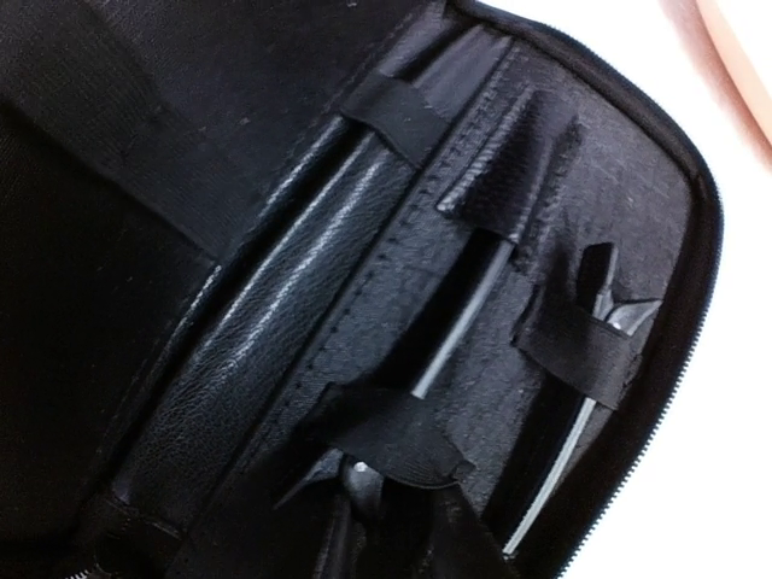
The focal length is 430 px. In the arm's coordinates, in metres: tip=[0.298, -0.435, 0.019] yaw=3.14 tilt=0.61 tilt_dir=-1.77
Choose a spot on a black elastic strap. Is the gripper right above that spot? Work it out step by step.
Black elastic strap: pixel (390, 105)
Going straight down, the gripper lands at: (392, 501)
Error right in the picture ≈ 0.002 m
Error up in the picture ≈ 0.101 m
Picture right, in the arm's axes = (cos(yaw), sin(yaw)) = (cos(3.14), sin(3.14)) = (-1.000, 0.002)
Picture up, in the arm's axes = (-sin(yaw), cos(yaw)) = (-0.002, -1.000)
Move = error right × picture right + error up × picture up = 0.002 × (-1.000, 0.002) + 0.101 × (-0.002, -1.000) = (-0.002, -0.101) m
New position = tip + move = (0.298, -0.435) + (-0.002, -0.101) = (0.296, -0.536) m
Length of the move = √((-0.002)² + (-0.101)²) = 0.101 m
Lined up (within 0.02 m)? 0.101 ≥ 0.02, so no
